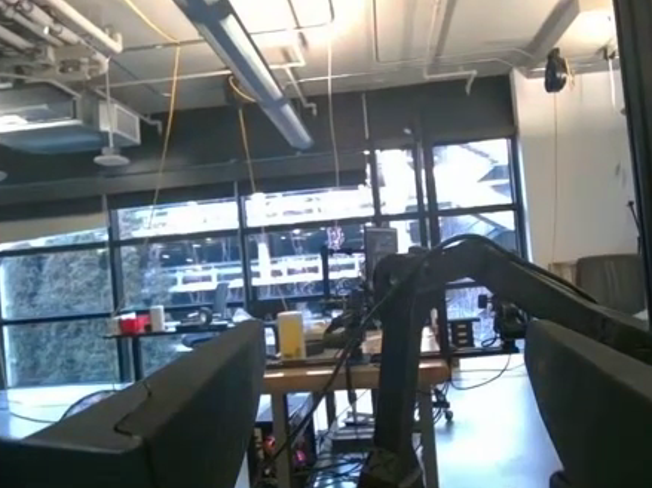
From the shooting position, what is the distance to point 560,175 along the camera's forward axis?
403.0 cm

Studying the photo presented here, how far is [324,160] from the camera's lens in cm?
457.8

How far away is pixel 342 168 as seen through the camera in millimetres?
4552

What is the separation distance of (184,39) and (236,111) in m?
1.013

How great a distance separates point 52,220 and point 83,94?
135.8 centimetres

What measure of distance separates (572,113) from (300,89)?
242.9 centimetres

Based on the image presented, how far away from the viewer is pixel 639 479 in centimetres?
6.7

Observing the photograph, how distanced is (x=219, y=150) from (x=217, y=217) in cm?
64.2

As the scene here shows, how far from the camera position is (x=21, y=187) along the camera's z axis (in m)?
4.944

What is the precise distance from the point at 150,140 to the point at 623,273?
428.0cm

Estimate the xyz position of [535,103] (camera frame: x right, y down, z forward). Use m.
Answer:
(1.841, -1.240, 4.123)

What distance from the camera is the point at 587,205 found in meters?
3.953

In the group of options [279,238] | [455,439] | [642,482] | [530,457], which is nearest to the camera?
[642,482]

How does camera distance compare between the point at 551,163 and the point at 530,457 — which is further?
the point at 551,163

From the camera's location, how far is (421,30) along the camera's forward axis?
369.0cm

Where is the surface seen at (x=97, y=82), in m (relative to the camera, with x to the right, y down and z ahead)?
(-1.922, -1.364, 4.223)

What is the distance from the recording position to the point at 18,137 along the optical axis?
15.394ft

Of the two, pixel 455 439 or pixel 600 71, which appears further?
pixel 600 71

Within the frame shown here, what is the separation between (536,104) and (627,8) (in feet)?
13.120

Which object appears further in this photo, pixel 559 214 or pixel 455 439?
pixel 559 214

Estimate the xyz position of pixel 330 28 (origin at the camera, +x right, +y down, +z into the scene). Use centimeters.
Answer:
(3.9, -161.1, 364.3)

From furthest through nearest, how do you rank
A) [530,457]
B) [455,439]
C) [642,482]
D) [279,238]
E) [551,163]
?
[279,238], [551,163], [455,439], [530,457], [642,482]

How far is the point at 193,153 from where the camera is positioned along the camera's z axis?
4741mm
